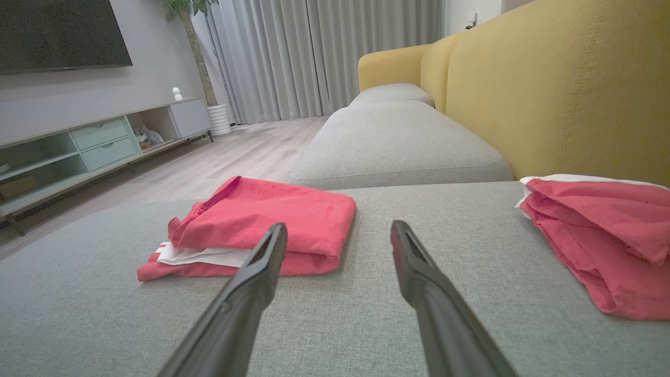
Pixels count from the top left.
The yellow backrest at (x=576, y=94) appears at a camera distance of 43.9 centimeters.
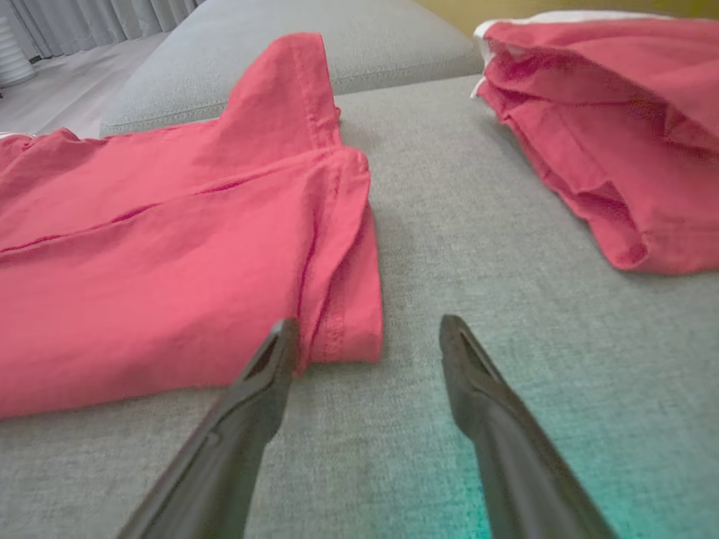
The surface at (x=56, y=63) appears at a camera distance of 280.5 centimeters.
